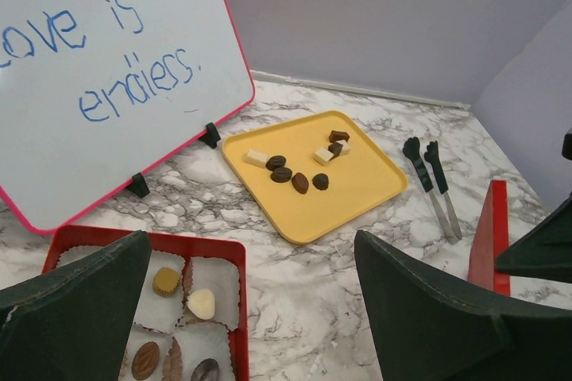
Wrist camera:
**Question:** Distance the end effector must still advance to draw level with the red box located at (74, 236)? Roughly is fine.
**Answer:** 12 cm

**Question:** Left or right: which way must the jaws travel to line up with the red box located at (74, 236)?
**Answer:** left

